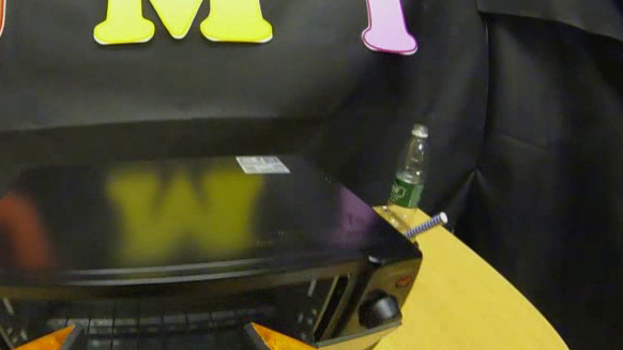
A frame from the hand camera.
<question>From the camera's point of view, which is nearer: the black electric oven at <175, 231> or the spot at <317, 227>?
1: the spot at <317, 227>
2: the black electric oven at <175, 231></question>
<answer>2: the black electric oven at <175, 231></answer>
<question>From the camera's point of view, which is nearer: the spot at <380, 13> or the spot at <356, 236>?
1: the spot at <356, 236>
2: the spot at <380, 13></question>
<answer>1: the spot at <356, 236></answer>
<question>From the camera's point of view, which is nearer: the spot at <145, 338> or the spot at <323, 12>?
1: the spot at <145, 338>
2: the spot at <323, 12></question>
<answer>1: the spot at <145, 338></answer>
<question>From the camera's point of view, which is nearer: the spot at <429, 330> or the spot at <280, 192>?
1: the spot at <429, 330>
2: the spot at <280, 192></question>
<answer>2: the spot at <280, 192></answer>
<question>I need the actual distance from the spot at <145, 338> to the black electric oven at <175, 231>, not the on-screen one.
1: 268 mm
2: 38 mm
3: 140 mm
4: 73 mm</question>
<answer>3: 140 mm</answer>
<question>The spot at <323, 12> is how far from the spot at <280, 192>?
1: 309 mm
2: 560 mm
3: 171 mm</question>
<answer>2: 560 mm</answer>
